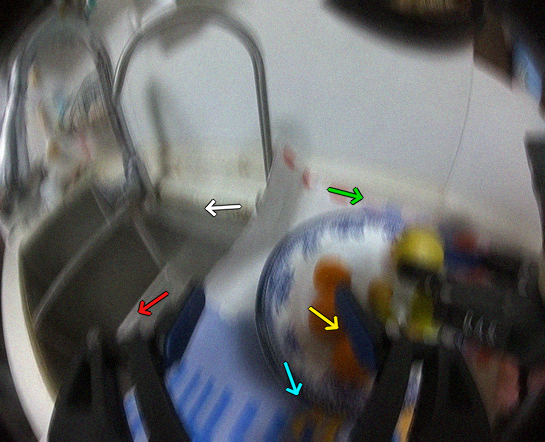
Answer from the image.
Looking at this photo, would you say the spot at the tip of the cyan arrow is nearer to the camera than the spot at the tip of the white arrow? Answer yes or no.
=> yes
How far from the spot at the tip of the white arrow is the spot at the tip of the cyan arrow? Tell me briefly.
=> I'd say 28.7 centimeters.
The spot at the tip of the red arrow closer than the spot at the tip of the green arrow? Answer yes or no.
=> no
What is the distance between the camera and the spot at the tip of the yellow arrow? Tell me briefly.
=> About 13.2 centimeters from the camera.
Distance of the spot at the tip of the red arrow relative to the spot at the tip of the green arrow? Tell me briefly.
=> Roughly 49.1 centimeters.
